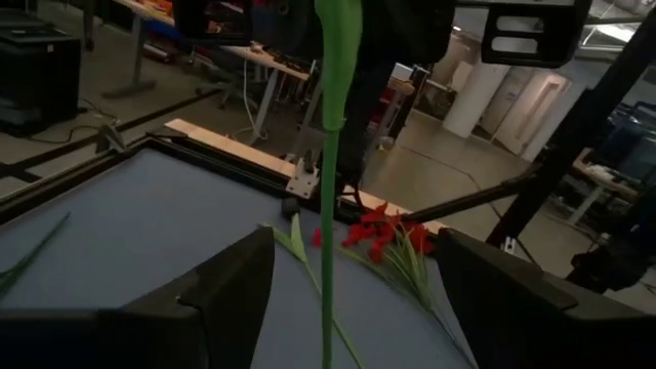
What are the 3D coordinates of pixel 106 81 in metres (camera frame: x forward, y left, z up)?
(3.128, 2.135, 1.011)

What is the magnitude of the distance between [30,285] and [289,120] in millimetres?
3736

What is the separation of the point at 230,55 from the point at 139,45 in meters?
0.831

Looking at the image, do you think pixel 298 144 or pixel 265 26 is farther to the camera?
pixel 298 144

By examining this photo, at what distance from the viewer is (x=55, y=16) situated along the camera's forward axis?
343.6 centimetres

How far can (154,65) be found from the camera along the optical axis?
13.317 feet

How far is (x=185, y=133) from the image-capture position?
2.386 feet

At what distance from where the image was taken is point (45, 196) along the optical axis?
0.439m

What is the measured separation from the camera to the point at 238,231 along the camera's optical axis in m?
0.538

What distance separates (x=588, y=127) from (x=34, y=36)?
8.618ft

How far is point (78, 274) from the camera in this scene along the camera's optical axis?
367 millimetres

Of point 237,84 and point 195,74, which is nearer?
point 237,84

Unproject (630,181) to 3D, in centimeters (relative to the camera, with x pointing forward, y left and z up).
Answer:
(460.1, -421.1, 8.1)

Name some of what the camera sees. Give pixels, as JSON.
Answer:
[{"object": "stem", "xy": [328, 195]}]

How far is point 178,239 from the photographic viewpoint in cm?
47.2

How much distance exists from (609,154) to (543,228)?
1.973m

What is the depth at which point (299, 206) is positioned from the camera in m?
0.673

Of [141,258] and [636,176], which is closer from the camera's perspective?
[141,258]
